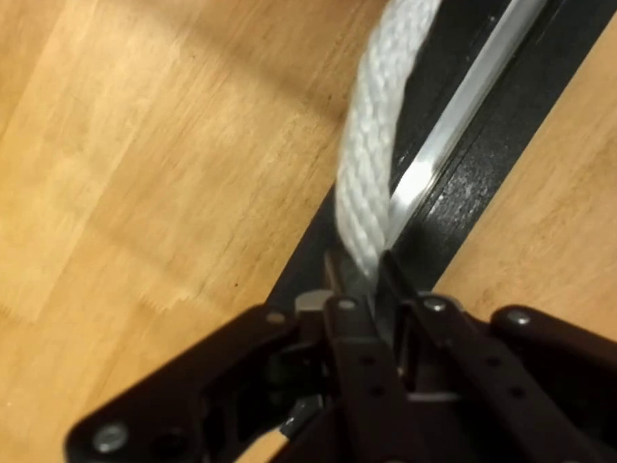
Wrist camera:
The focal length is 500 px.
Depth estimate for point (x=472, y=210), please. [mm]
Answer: The camera is 242mm from point (x=472, y=210).
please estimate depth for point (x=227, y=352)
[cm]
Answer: 11cm, roughly.
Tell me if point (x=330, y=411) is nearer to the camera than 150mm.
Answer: Yes
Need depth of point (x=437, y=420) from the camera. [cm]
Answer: That's 9cm.
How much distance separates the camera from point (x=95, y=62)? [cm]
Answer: The depth is 30cm.
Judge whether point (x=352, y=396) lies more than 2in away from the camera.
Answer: Yes
